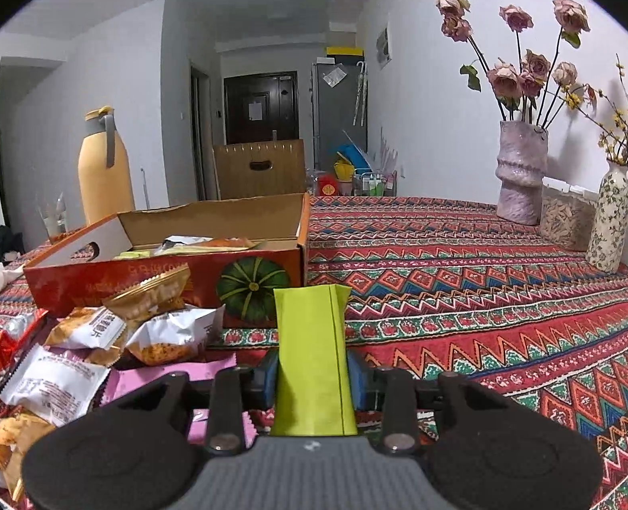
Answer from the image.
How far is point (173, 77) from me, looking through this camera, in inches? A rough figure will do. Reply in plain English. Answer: The distance between the lens and point (173, 77) is 98 inches.
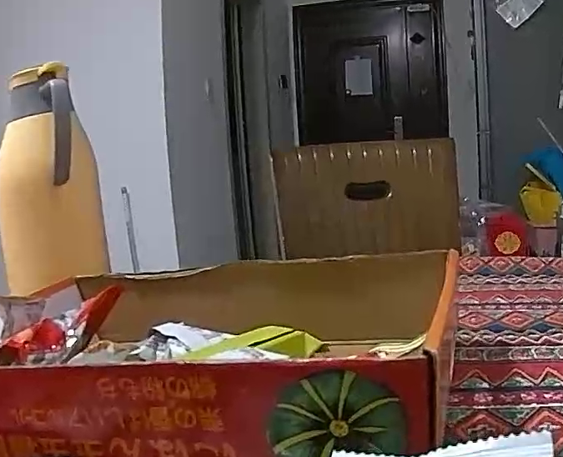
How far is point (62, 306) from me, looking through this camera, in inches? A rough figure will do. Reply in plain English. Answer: The distance between the lens and point (62, 306) is 20 inches.
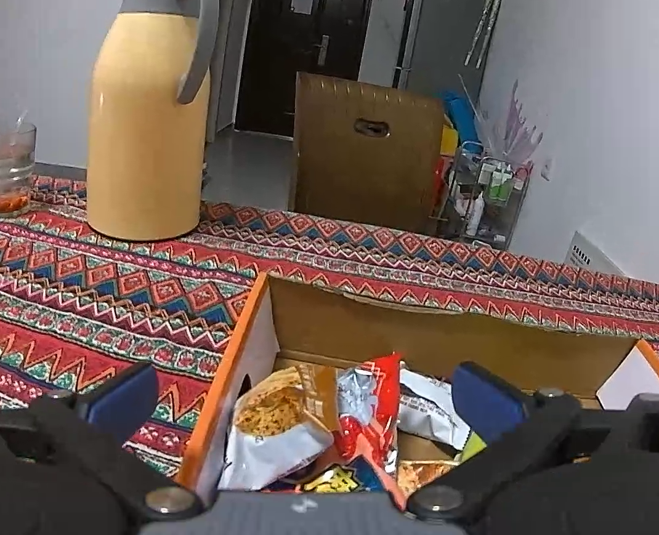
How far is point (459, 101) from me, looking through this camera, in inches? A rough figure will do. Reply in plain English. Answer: The distance between the lens and point (459, 101) is 97 inches.
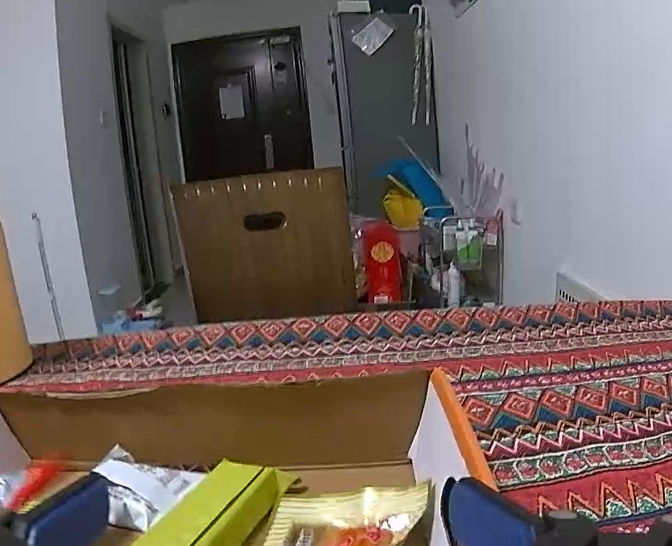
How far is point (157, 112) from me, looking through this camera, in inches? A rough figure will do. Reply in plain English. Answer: The distance between the lens and point (157, 112) is 157 inches.
